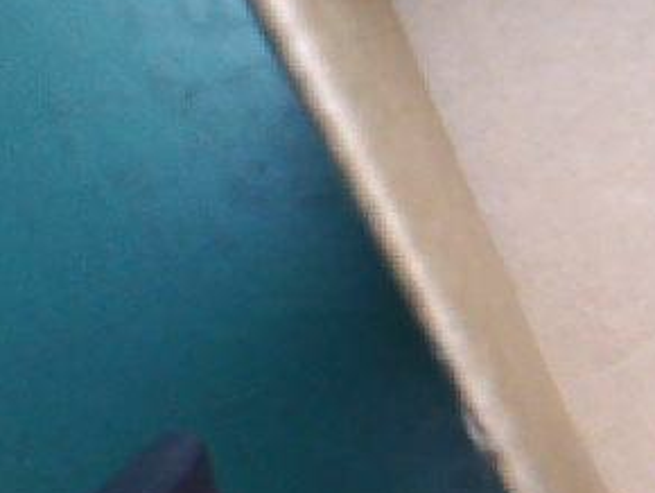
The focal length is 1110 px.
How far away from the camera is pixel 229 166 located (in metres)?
0.20

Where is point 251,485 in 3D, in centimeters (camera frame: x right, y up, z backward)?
(-1.4, -4.4, -21.1)

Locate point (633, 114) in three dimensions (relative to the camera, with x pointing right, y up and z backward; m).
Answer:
(0.054, 0.024, -0.194)

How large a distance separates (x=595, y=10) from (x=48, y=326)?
0.11m

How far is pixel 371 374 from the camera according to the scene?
0.21m

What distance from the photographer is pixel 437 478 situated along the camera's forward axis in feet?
0.69

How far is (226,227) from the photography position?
8.09 inches

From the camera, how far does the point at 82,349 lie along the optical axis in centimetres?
21.0

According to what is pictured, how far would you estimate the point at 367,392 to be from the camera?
0.21 meters

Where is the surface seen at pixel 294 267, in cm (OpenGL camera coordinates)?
(-0.6, -0.4, -20.6)

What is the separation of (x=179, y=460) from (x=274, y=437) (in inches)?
3.97

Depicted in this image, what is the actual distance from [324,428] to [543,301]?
1.85 inches

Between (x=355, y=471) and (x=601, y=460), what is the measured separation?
4.6cm

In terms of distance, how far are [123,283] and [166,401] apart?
0.02 m

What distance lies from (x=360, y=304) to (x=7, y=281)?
0.06 metres

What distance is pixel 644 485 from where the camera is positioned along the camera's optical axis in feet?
0.67

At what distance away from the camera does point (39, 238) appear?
208 millimetres

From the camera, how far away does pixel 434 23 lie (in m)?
0.19
